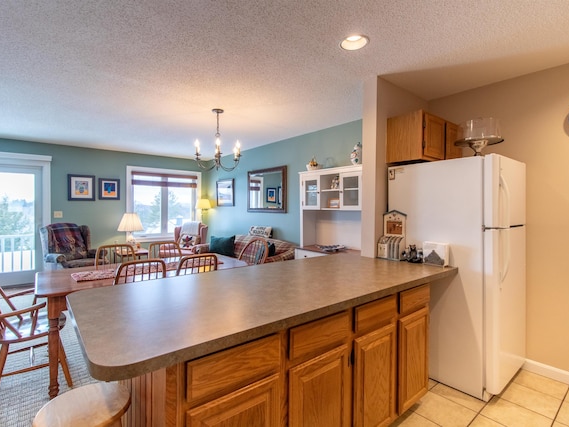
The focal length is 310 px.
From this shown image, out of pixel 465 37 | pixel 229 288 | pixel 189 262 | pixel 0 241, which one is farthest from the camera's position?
pixel 0 241

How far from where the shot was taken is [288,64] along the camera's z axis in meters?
2.30

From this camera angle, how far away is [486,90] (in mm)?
2746

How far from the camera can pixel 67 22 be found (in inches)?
67.8

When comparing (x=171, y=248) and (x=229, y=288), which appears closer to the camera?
(x=229, y=288)

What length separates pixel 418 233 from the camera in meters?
2.41

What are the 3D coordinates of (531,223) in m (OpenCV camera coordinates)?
(1.99, 0.08, 2.56)

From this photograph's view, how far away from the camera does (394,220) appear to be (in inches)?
100

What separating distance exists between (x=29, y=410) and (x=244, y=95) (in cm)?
295

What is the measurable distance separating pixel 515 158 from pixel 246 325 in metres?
2.70

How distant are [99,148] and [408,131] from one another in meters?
5.50

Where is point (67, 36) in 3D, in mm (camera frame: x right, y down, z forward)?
(-1367, -1113, 1864)

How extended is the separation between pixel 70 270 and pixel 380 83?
321 centimetres

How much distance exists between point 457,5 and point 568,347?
2.56 m

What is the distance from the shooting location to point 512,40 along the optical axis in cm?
200

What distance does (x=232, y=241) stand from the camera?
5.20 metres

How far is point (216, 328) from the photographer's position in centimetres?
106

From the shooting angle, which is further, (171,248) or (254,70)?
(171,248)

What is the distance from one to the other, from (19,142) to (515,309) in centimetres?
688

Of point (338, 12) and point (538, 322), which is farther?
point (538, 322)

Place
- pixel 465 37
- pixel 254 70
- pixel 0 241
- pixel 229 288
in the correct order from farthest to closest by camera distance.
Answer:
pixel 0 241, pixel 254 70, pixel 465 37, pixel 229 288

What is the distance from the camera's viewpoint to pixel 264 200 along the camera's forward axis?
17.7 feet

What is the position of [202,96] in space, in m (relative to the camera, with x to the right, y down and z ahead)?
(-0.80, -1.14, 2.94)
